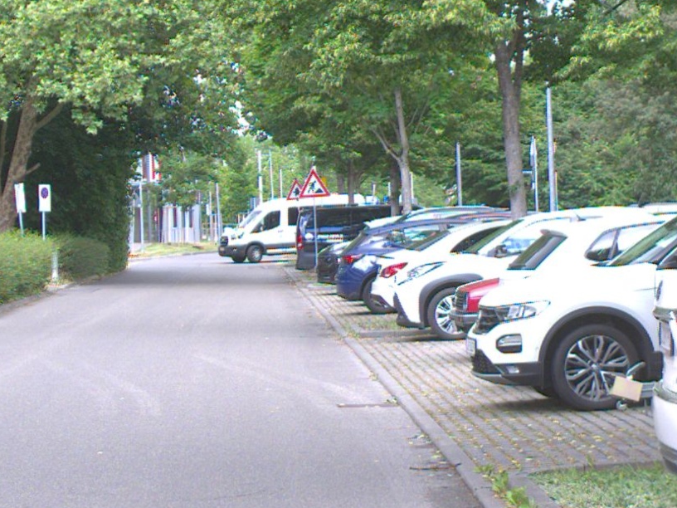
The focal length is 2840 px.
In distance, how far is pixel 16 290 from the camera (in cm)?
4842

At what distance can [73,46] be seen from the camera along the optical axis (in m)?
70.2

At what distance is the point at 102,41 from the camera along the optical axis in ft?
231

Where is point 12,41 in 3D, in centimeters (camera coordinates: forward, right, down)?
(7032, -807, -522)

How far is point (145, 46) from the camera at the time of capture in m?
71.2

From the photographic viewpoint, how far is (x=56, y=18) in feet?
228

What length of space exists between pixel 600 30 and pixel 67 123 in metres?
41.7

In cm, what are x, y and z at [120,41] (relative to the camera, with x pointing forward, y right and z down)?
(7069, -543, -524)

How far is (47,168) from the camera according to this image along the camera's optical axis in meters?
77.2

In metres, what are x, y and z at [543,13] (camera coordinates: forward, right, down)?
(38.57, 2.77, -3.23)

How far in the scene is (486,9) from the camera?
3534 cm

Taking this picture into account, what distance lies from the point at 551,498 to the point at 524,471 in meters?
2.67

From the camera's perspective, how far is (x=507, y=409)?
22.6 m

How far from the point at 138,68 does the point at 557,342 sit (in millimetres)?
49026

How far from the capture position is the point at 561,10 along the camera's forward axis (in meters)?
37.3
